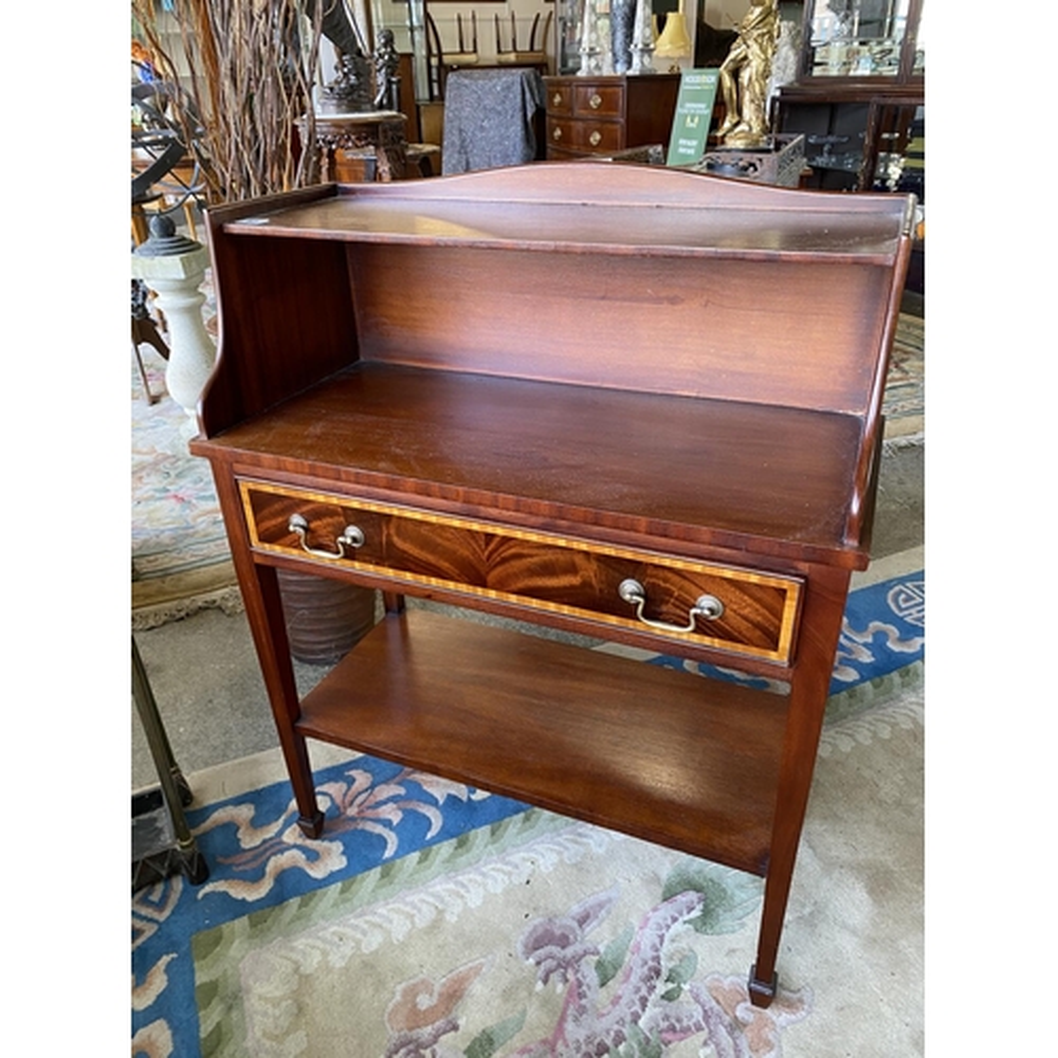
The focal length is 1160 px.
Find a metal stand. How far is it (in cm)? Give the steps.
Location: (161, 803)
Edges: (134, 640), (168, 877)
Size in pixels = √((168 − 134)² + (877 − 640)²) = 239 px
Real size ≈ 36.7 cm
Distance from the camera = focal length × real size ÷ size in pixels = 1160 × 36.7 ÷ 239 = 178.1 cm
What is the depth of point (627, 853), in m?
1.824
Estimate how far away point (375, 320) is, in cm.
178.2
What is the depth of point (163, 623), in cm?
232.1
